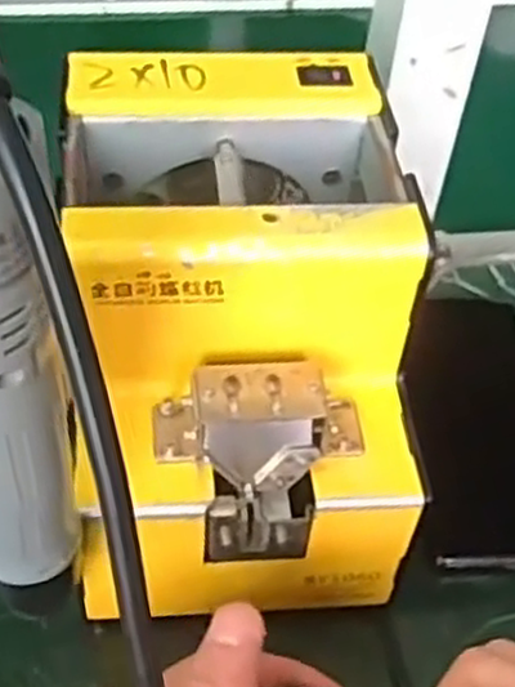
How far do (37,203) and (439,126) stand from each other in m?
0.35

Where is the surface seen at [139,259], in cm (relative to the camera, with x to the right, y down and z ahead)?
(-3.8, -2.7, 30.3)

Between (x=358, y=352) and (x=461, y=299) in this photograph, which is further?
(x=461, y=299)

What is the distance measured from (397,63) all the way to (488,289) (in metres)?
0.14

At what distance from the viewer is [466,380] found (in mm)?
469

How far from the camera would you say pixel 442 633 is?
37.4 cm

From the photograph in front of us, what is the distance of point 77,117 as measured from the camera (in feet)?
1.17

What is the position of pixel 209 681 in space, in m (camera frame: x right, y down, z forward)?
(-0.014, 0.095, 0.255)

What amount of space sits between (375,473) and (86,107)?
17.4 cm

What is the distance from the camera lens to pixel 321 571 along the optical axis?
351 millimetres

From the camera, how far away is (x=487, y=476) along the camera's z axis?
16.87 inches

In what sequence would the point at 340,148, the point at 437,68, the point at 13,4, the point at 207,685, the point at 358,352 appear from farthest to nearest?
the point at 13,4, the point at 437,68, the point at 340,148, the point at 358,352, the point at 207,685

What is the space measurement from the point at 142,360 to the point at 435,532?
0.525 ft

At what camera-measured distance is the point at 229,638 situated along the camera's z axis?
265 mm

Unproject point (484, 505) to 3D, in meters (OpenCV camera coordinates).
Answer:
(0.102, 0.073, 0.417)

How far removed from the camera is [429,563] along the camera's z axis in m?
0.40

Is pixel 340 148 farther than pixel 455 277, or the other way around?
pixel 455 277

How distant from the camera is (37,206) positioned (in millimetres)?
139

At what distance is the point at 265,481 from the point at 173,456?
0.03 metres

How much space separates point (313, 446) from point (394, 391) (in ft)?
0.16

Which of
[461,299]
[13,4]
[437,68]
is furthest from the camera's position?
[13,4]

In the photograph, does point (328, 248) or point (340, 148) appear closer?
point (328, 248)

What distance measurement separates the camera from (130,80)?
1.205 feet
